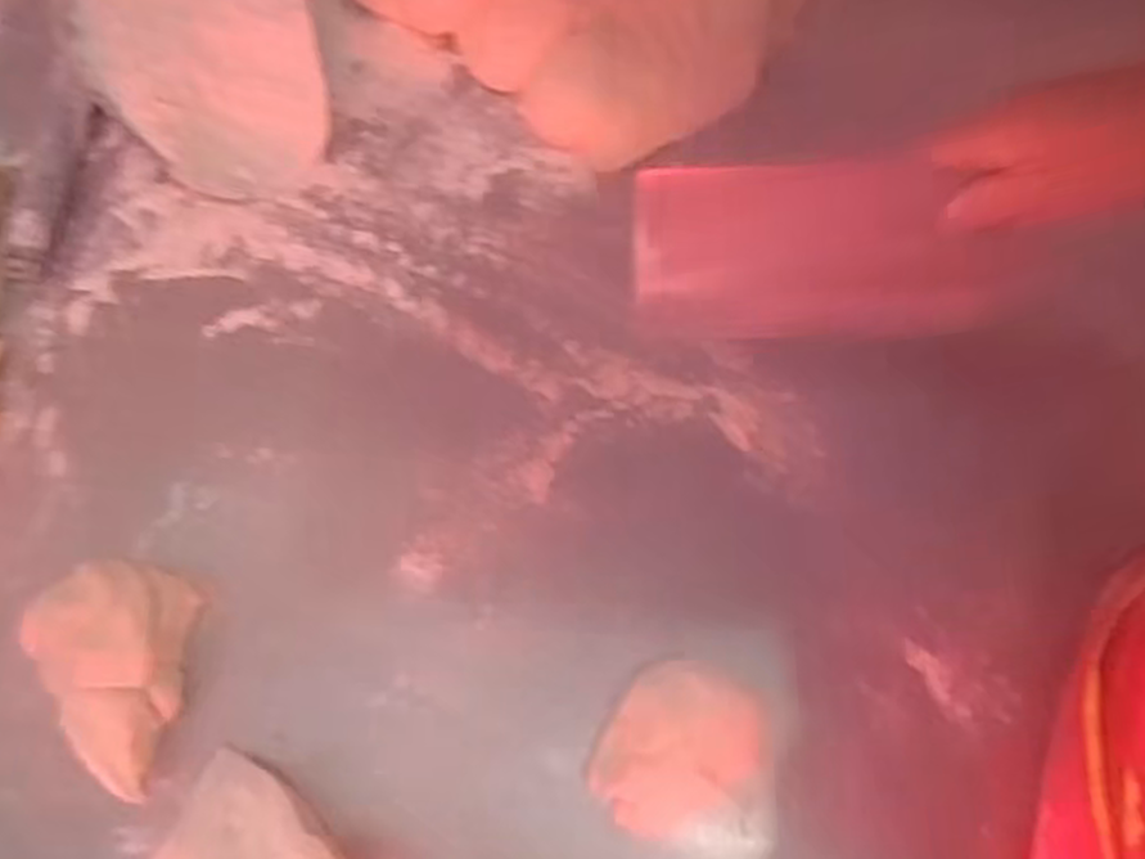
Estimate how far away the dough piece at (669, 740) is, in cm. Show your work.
Endpoints: (588, 762), (774, 762)
Physical size ~ 8.9 cm
Size in pixels = 774 - 588 = 186 px
Focal length ~ 1020 px
Depth = focal length * physical size / size in pixels = 1020 * 8.9 / 186 = 48.8 cm
